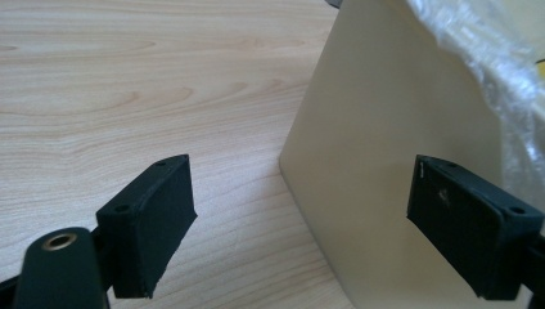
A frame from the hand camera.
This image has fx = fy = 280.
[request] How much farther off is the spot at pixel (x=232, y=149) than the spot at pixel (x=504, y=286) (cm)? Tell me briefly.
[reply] The spot at pixel (x=232, y=149) is 15.1 cm farther back.
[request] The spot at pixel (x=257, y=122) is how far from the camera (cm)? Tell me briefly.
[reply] Depth: 23.7 cm.
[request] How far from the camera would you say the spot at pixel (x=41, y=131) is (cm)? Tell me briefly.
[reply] It's about 17.9 cm away.
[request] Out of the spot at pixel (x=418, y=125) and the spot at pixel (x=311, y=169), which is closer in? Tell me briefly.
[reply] I'd say the spot at pixel (x=418, y=125).
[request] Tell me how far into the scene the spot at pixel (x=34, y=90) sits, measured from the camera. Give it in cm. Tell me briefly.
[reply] That's 19.4 cm.
